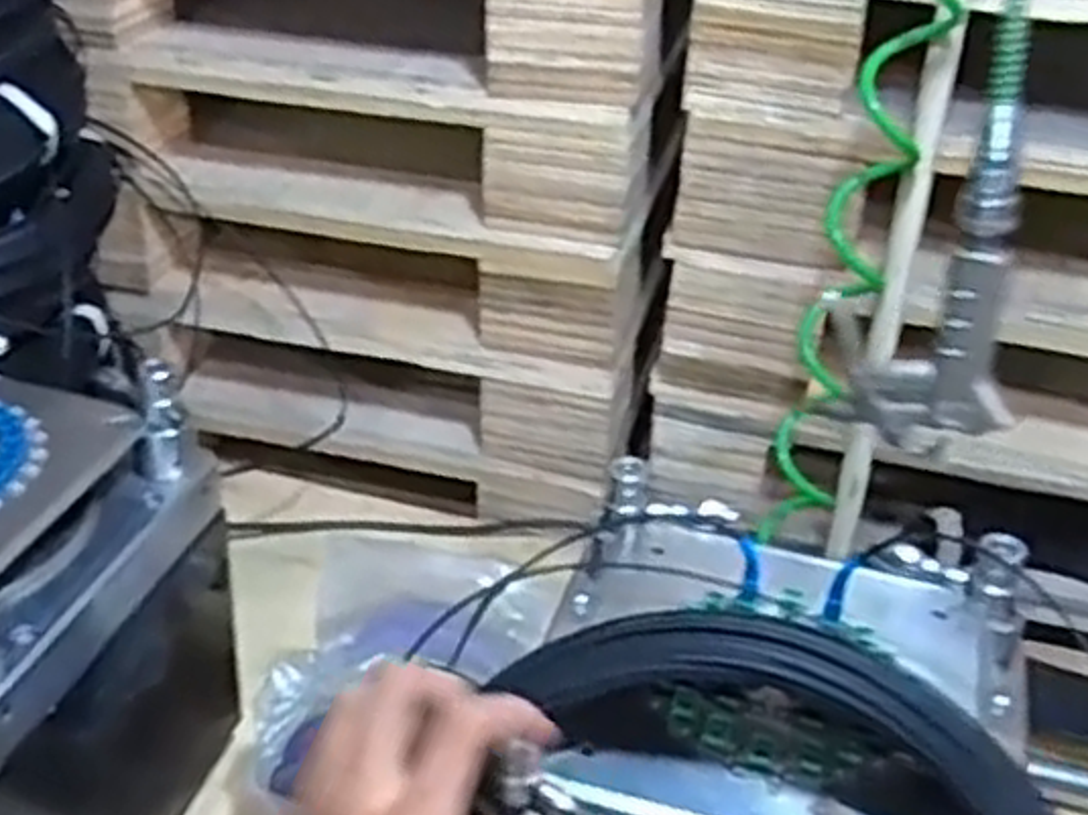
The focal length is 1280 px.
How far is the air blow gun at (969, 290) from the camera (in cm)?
59.3
